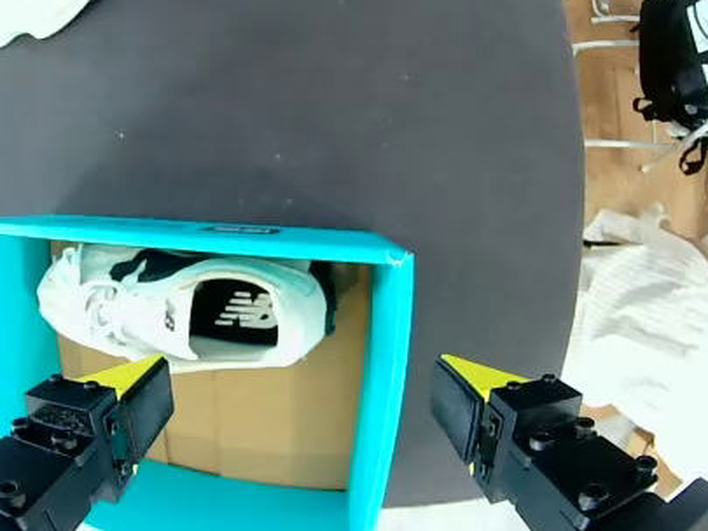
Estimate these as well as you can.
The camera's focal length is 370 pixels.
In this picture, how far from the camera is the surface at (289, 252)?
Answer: Its depth is about 19.8 centimetres.
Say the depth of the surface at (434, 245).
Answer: That's 34.3 centimetres.
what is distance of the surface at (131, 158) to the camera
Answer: The depth is 31.2 centimetres.
